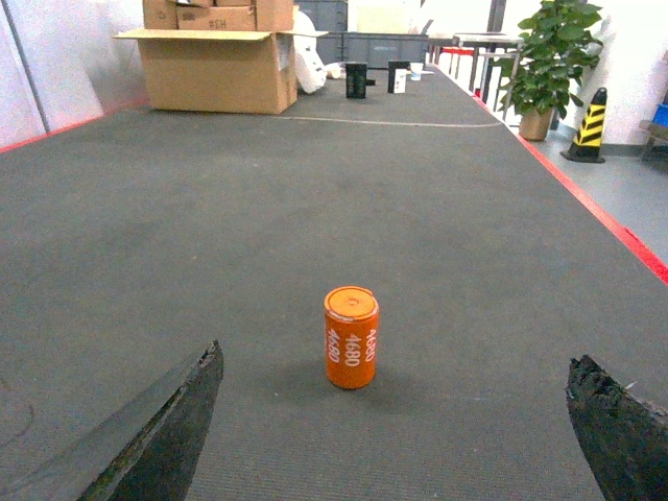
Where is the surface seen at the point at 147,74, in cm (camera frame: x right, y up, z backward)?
(-64.7, 61.9, -139.4)

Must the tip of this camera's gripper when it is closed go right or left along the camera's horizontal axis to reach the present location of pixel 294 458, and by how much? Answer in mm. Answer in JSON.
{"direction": "left", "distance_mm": 42}

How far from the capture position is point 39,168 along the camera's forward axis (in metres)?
0.89

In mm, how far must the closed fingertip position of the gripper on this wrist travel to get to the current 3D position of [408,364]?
307

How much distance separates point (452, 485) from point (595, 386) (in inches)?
9.62

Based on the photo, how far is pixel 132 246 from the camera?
0.59 metres

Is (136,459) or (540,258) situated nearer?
(136,459)

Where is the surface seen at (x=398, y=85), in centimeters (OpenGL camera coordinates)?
(26.5, 78.3, -187.3)

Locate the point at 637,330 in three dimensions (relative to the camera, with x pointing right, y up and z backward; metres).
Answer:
(0.320, -0.078, -0.441)

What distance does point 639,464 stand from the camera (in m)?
0.08

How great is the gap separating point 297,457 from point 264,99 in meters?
1.29

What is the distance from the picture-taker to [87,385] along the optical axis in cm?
36.6

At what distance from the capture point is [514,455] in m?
0.31

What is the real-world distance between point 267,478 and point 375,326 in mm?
139

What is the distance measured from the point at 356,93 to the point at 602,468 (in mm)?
1788

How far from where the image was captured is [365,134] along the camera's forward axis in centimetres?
118.5

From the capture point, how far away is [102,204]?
72.6 cm

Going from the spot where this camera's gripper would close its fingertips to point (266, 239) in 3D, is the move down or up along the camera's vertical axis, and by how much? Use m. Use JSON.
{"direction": "up", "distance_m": 0.050}

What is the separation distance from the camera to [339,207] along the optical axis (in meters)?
0.73

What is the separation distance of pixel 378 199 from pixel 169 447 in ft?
2.33

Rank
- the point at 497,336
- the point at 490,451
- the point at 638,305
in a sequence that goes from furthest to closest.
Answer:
1. the point at 638,305
2. the point at 497,336
3. the point at 490,451

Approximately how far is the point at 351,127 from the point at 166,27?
0.71 m

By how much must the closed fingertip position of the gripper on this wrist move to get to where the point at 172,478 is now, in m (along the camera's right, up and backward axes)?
(-0.041, -0.019, 0.023)

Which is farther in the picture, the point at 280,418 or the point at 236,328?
the point at 236,328

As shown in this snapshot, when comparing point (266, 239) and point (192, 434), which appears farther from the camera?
point (266, 239)

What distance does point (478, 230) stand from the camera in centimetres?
66.0

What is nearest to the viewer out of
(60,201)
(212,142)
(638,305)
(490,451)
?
(490,451)
